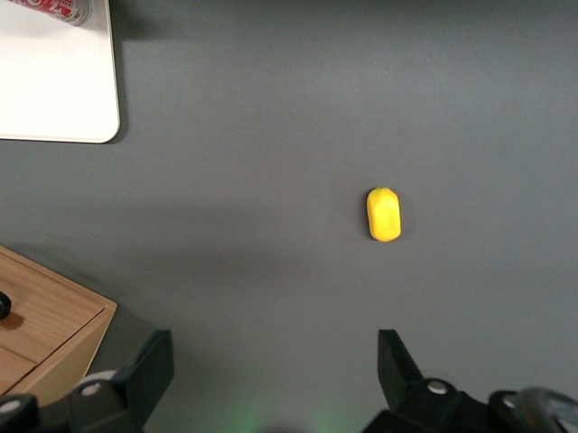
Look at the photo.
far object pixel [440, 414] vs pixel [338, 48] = Pixel [338, 48].
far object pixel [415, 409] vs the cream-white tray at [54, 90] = The cream-white tray at [54, 90].
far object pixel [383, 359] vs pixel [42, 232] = Pixel [42, 232].
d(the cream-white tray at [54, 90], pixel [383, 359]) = 58 centimetres.
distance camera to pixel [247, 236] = 55 centimetres.
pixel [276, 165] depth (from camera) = 52 centimetres.
